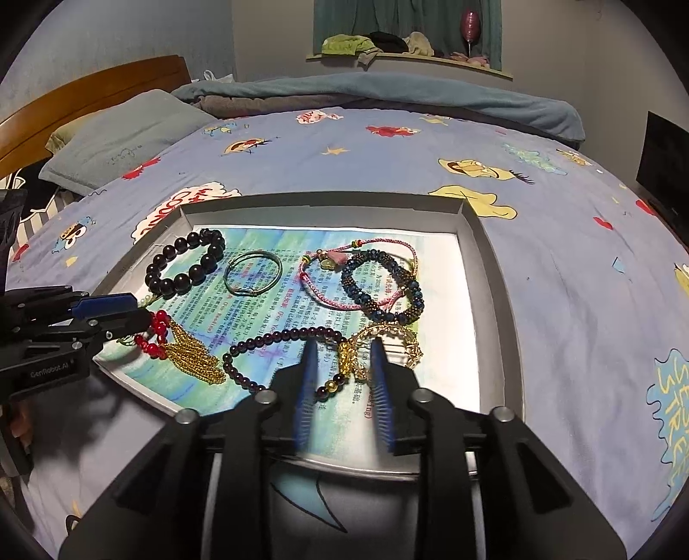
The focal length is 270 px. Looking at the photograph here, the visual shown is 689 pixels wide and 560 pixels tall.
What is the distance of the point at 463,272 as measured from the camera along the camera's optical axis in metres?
0.18

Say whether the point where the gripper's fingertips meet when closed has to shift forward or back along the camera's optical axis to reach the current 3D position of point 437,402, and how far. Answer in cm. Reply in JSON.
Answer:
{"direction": "back", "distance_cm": 5.5}

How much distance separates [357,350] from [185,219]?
0.24m

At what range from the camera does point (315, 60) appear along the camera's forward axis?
154.5cm

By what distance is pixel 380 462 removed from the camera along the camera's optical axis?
9.7 centimetres

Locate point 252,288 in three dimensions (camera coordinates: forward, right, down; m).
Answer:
(0.187, -0.065, 0.004)

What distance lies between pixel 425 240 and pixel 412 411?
158mm

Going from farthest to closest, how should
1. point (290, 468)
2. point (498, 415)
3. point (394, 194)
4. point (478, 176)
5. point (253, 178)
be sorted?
1. point (253, 178)
2. point (478, 176)
3. point (394, 194)
4. point (290, 468)
5. point (498, 415)

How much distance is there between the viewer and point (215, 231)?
23.3 cm

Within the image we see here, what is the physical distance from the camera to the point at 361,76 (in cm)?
78.8

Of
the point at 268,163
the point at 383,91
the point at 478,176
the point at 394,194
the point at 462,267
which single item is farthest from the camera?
the point at 383,91

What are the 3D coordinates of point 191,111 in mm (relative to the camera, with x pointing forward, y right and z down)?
(825, -637, -730)

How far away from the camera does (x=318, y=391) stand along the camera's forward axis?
0.402 ft

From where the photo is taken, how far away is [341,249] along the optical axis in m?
0.20

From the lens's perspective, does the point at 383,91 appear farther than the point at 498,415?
Yes

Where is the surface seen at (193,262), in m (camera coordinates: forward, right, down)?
(0.220, -0.138, -0.018)

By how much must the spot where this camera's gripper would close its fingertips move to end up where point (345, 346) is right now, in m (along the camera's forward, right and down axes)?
(0.011, 0.001, -0.002)

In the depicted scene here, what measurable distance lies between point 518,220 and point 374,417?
24.6 cm

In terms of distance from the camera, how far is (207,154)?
0.52 meters

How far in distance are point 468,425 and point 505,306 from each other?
0.233 ft

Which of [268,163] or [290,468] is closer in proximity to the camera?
[290,468]

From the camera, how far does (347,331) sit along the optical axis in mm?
154

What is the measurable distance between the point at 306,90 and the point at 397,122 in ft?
1.51

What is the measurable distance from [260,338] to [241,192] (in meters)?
0.24

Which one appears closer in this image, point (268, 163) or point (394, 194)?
point (394, 194)

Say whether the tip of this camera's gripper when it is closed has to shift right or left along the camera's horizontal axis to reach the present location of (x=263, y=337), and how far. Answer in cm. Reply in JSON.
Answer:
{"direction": "left", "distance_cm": 4.8}

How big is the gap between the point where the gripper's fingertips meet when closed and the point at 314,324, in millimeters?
37
